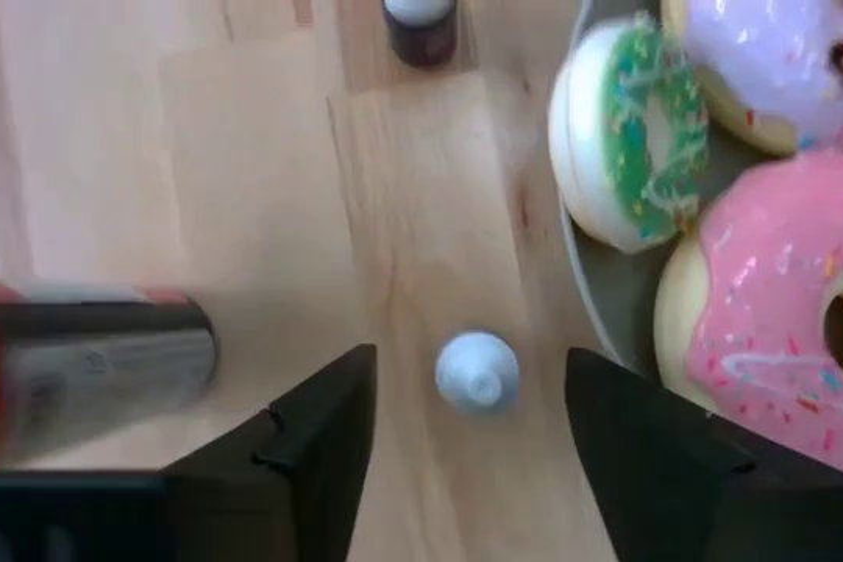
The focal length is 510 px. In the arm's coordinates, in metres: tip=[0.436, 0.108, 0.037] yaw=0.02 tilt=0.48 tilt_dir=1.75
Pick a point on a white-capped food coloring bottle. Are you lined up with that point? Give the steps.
White-capped food coloring bottle: at (476, 372)
Where the gripper would land: (481, 373)
Offset right in the picture ~ -0.001 m
Offset up in the picture ~ 0.001 m
Picture right, in the arm's axes = (cos(yaw), sin(yaw)) = (cos(0.02), sin(0.02)) = (1.000, 0.020)
Picture up, in the arm's axes = (-sin(yaw), cos(yaw)) = (-0.020, 1.000)
Move = offset right * picture right + offset up * picture up = -0.001 * (1.000, 0.020) + 0.001 * (-0.020, 1.000) = (-0.001, 0.001) m
Goal = tip + move = (0.436, 0.108) + (-0.001, 0.001) = (0.435, 0.109) m
Distance to move = sqrt((-0.001)**2 + 0.001**2) = 0.001 m
Lined up (within 0.02 m)? 0.001 < 0.02, so yes
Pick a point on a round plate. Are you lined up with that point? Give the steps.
Round plate: at (604, 305)
Where the gripper would land: (481, 373)
Offset right in the picture ~ 0.027 m
Offset up in the picture ~ 0.015 m
Picture right, in the arm's axes = (cos(yaw), sin(yaw)) = (cos(0.02), sin(0.02)) = (1.000, 0.020)
Picture up, in the arm's axes = (-sin(yaw), cos(yaw)) = (-0.020, 1.000)
Move = offset right * picture right + offset up * picture up = 0.027 * (1.000, 0.020) + 0.015 * (-0.020, 1.000) = (0.027, 0.016) m
Goal = tip + move = (0.436, 0.108) + (0.027, 0.016) = (0.463, 0.124) m
Distance to move = sqrt(0.027**2 + 0.016**2) = 0.031 m
Lined up (within 0.02 m)? 0.031 >= 0.02, so no
